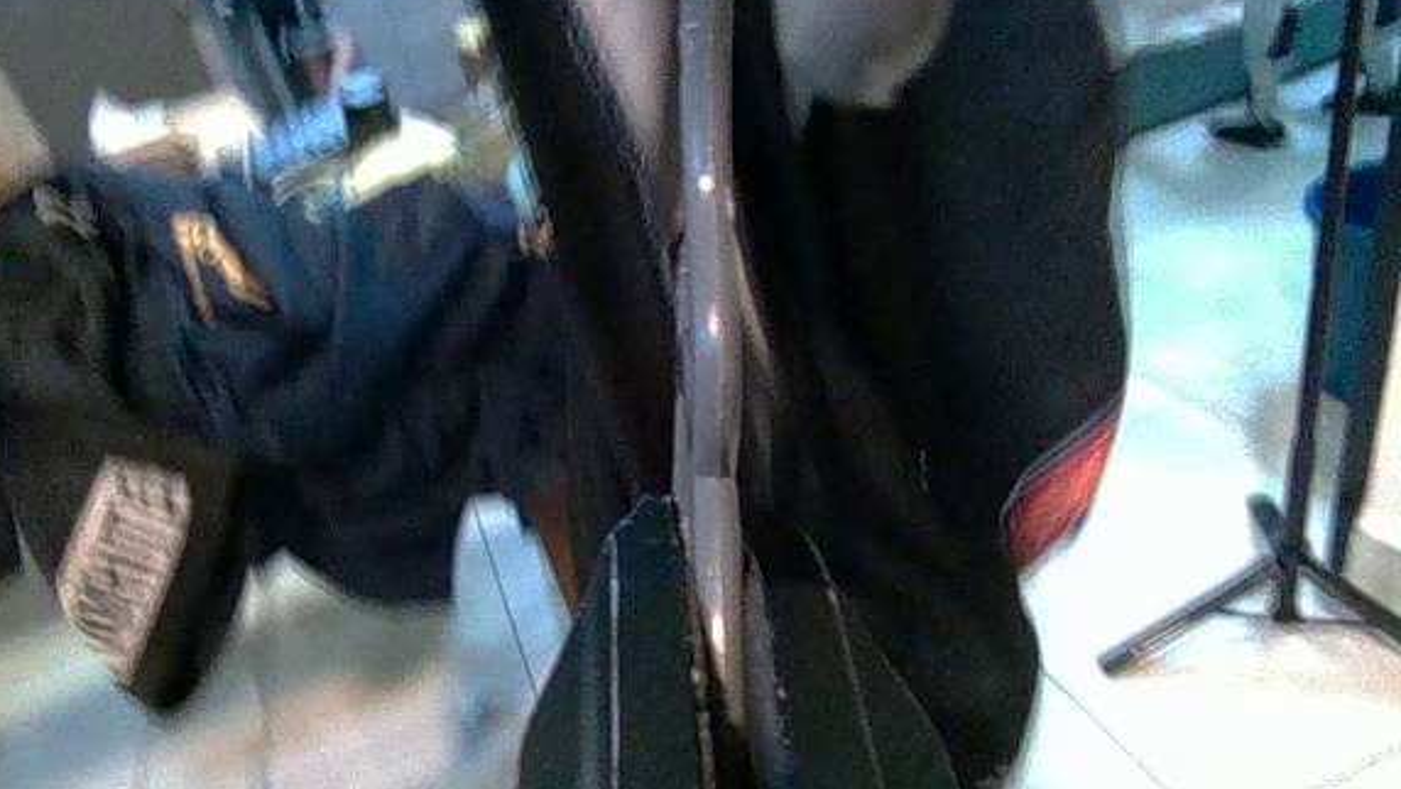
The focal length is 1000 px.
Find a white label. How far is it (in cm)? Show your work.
Position in the image: (131, 532)
Endpoints: (88, 641), (155, 467)
Size in the image = sqrt((155 - 88)^2 + (641 - 467)^2) = 186 px
Actual size ≈ 12.0 cm
Distance from the camera = focal length * actual size / size in the image = 1000 * 12.0 / 186 = 64.5 cm
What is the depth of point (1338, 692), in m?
0.924
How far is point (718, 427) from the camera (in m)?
0.090
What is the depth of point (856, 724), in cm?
7.0
